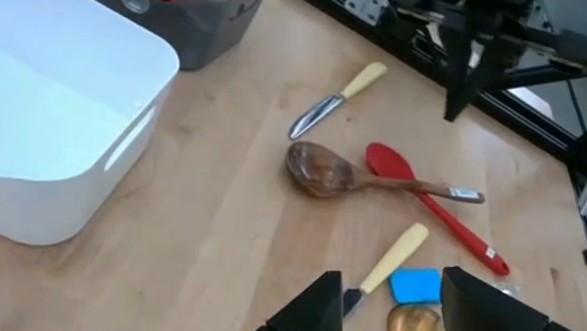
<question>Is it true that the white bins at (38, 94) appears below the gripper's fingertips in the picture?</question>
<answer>no</answer>
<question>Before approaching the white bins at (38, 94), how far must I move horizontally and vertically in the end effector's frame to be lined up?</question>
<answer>left 9.2 in and up 1.2 in</answer>
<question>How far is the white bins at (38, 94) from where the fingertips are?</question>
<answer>12.6 in</answer>
